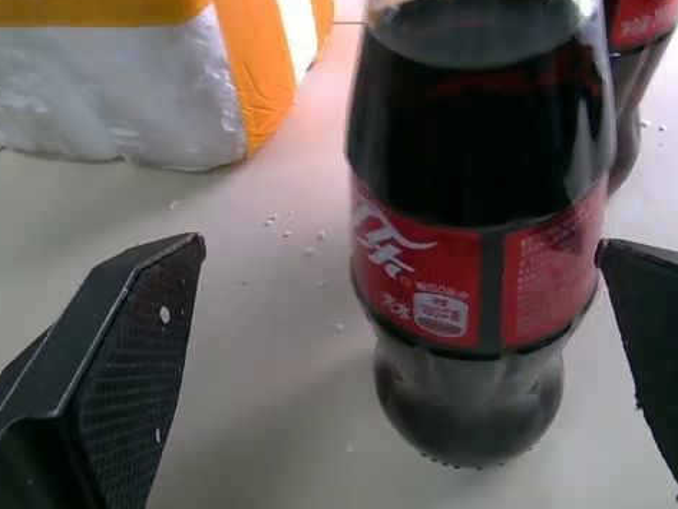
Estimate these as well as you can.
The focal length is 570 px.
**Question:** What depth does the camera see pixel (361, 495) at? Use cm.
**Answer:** 16.9

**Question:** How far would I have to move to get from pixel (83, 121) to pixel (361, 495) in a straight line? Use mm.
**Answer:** 206

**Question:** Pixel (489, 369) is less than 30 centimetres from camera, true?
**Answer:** yes

